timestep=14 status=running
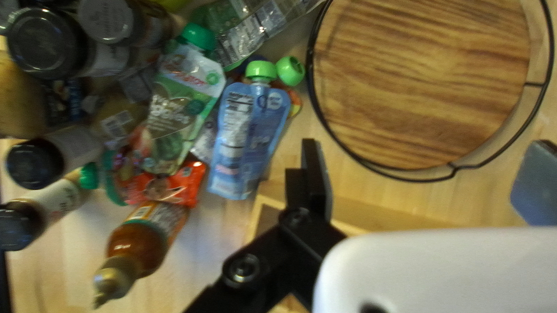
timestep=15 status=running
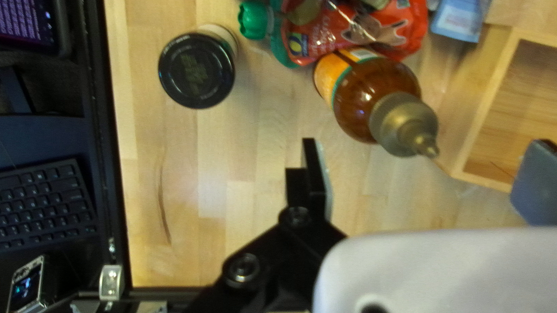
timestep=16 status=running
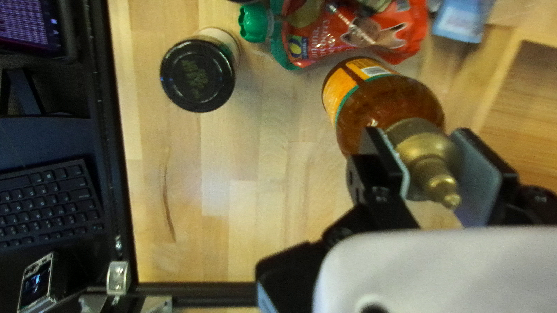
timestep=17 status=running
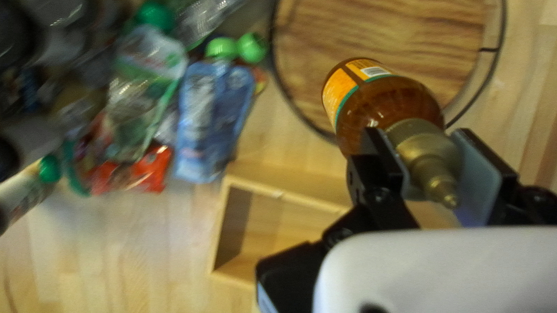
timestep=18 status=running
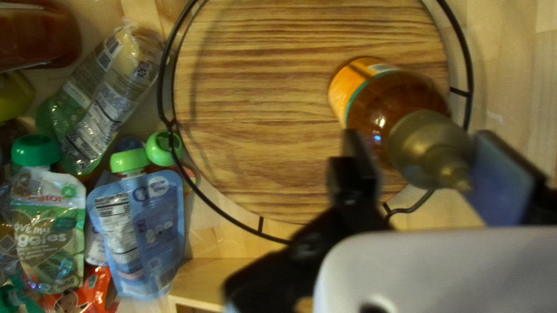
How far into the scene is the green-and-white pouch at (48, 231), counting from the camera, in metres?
0.308 meters

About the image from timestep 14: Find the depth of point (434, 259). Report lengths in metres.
0.083 meters

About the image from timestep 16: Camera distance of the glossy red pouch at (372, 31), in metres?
0.268 meters

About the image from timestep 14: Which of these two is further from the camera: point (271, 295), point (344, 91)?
point (344, 91)

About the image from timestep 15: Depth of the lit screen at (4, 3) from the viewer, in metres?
0.283 meters

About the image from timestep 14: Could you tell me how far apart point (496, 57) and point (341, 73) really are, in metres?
0.162 meters

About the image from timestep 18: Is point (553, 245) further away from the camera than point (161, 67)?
no

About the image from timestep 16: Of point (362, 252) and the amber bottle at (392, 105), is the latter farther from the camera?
yes

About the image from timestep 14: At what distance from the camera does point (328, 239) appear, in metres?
0.104 meters

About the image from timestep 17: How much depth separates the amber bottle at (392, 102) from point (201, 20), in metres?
0.175 meters

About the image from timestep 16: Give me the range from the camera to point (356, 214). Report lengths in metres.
0.125 meters

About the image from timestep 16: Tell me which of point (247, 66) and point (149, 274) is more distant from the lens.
point (149, 274)

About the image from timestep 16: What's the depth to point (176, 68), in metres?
0.207 meters

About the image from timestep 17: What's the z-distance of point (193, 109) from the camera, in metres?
0.361 meters

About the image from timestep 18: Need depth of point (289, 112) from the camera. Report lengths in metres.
0.297 meters

